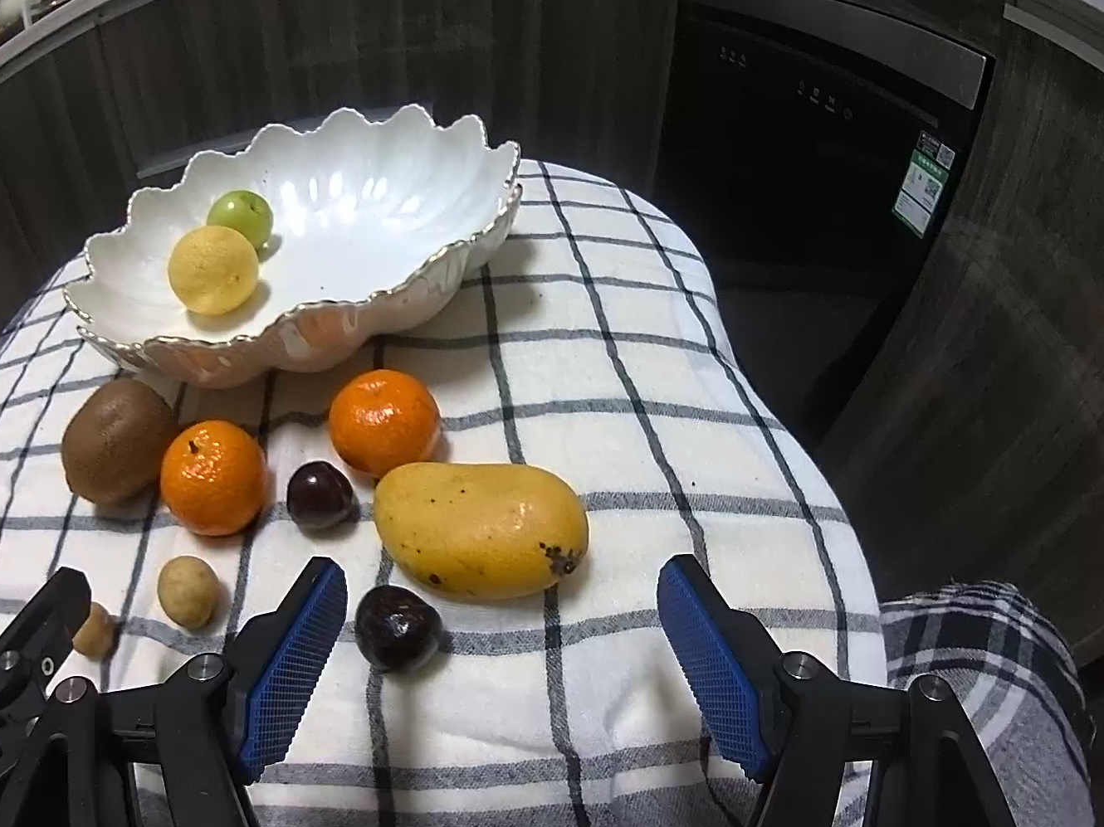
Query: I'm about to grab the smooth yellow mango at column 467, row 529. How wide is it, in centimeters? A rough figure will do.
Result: 5 cm
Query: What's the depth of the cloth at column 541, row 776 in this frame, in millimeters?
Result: 134 mm
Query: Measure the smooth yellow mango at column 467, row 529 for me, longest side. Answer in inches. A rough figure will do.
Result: 3 in
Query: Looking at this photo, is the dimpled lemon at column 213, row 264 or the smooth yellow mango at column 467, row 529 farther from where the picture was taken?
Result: the dimpled lemon
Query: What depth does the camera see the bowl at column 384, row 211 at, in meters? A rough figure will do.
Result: 0.35 m
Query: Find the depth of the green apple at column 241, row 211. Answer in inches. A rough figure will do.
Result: 11 in
